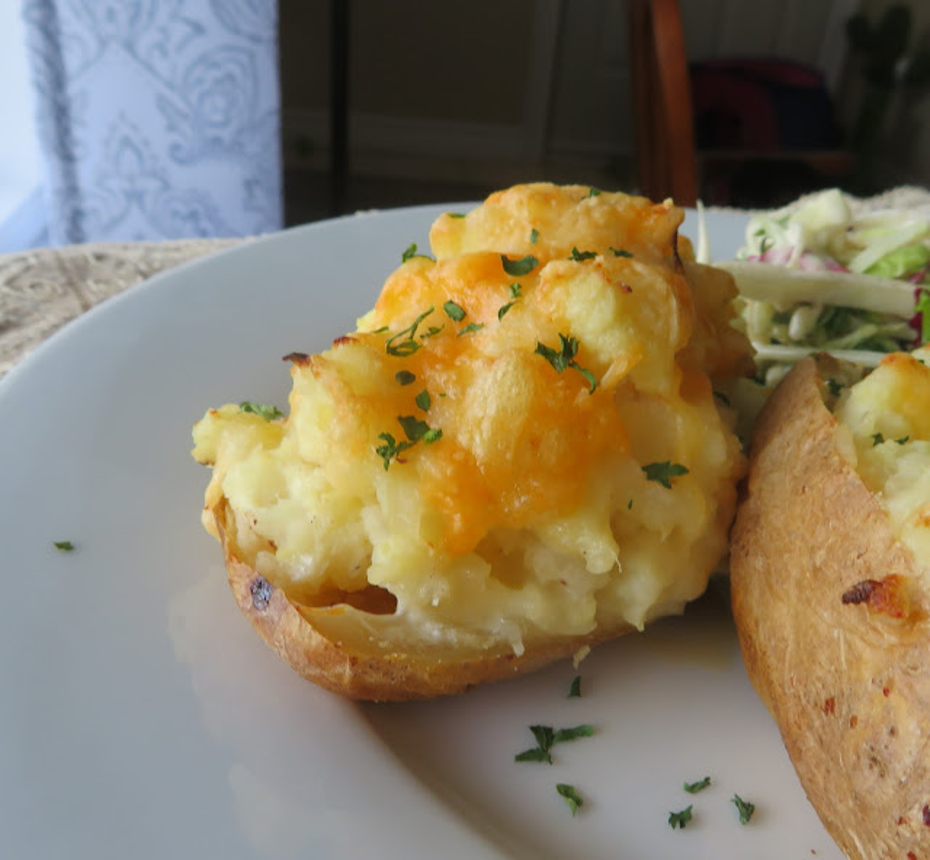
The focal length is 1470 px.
Looking at the picture, what's the actual width of the twice baked potato seen at (490, 453), in cm? -> To grasp the twice baked potato seen at (490, 453), the gripper must open about 5.9 cm.
Looking at this picture, how long is the parsley flake on plate seen at (551, 740), in cm? -> Judging from the image, the parsley flake on plate seen at (551, 740) is about 1.2 cm long.
What's the parsley flake on plate seen at (551, 740)'s width, in cm? -> A gripper closing on the parsley flake on plate seen at (551, 740) needs an opening of about 0.6 cm.
Hey, which is nearer the camera, the twice baked potato seen at (490, 453) or the coleslaw? -> Comparing the twice baked potato seen at (490, 453) with the coleslaw, the nearer to the camera is the twice baked potato.
